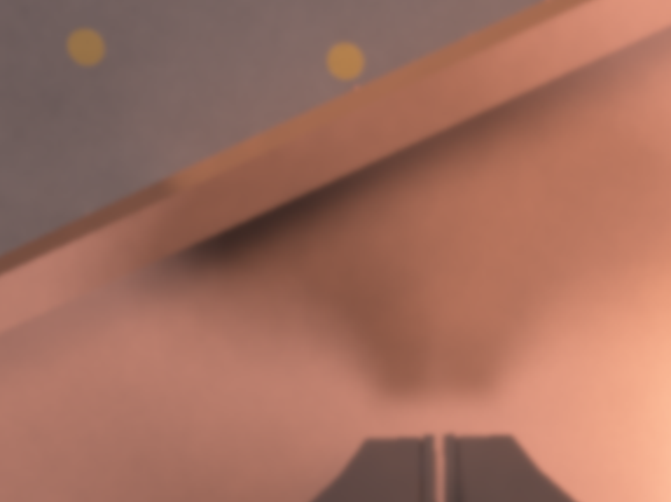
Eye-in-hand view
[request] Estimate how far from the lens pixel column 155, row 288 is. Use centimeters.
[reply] Around 12.0 cm.
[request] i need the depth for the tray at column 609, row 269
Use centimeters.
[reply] Looks like 11.4 cm.
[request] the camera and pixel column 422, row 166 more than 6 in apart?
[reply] no
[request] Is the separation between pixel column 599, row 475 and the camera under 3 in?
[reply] no
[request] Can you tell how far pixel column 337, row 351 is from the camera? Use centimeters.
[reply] About 12.1 cm.
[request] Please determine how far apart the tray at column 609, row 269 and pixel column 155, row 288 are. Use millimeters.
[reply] Estimated: 55 mm.
